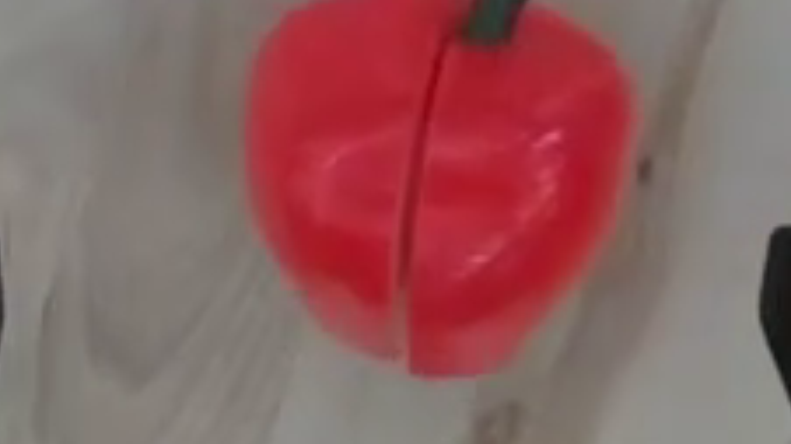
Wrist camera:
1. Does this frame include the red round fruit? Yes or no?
yes
